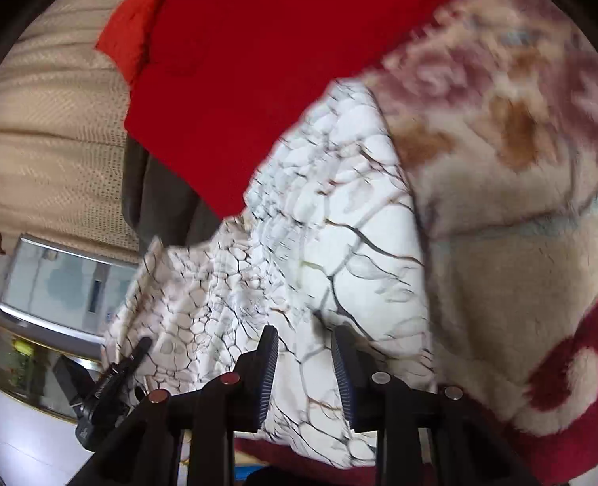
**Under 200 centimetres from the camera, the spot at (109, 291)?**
yes

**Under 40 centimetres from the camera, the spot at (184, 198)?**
no

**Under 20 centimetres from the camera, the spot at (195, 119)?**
no

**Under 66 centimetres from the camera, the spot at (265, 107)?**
yes

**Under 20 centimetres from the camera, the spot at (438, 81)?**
yes

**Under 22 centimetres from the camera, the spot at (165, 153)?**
no

